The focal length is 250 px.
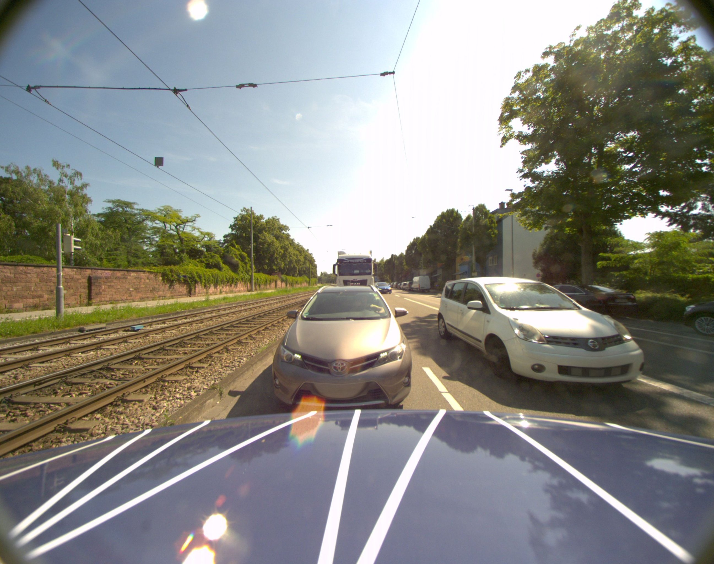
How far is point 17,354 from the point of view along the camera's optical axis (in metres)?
5.73

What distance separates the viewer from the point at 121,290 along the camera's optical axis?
50.2ft

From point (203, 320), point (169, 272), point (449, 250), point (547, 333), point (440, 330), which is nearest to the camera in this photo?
point (547, 333)

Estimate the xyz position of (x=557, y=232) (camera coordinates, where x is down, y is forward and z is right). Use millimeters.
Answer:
(-3914, 18586, 14735)

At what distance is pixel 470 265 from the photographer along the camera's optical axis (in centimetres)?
3516

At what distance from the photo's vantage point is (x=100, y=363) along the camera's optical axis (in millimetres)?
5387

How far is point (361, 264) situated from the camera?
53.8 feet

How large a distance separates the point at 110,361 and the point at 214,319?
544 centimetres

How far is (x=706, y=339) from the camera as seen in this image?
7.04 meters

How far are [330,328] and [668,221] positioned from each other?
34018mm

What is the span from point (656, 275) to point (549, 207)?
9415mm

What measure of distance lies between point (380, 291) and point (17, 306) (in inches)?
1080

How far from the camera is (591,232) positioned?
631 inches

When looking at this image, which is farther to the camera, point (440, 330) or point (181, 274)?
point (181, 274)

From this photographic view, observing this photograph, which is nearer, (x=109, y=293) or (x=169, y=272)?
(x=109, y=293)

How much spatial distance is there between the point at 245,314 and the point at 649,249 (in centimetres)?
2415

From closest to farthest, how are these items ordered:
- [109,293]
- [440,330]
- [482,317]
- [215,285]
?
[482,317], [440,330], [109,293], [215,285]

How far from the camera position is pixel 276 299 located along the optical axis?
23.4 meters

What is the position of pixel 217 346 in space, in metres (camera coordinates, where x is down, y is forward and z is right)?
(1.67, 6.74, -3.78)

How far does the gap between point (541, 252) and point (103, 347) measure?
25.7 metres

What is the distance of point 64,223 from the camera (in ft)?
82.1

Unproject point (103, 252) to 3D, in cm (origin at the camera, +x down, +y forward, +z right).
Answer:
(-361, 2780, -2826)

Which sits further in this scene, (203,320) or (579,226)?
(579,226)
